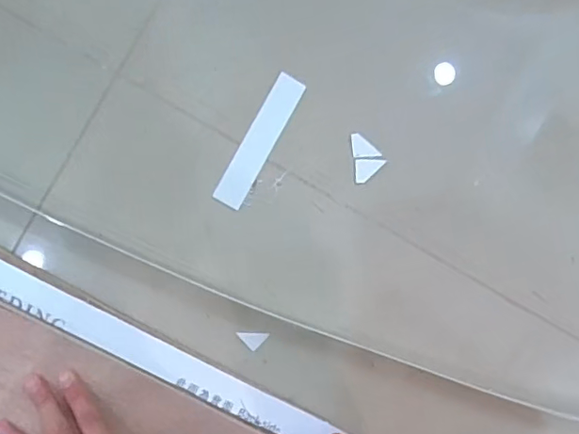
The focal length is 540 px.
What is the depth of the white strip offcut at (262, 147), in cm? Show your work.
Edges: (294, 78), (224, 205)
Actual span ≈ 12.8 cm
Apparent span = √((294 − 224)² + (205 − 78)²) = 145 px
Depth = focal length × actual span ÷ apparent span = 540 × 12.8 ÷ 145 = 47.7 cm
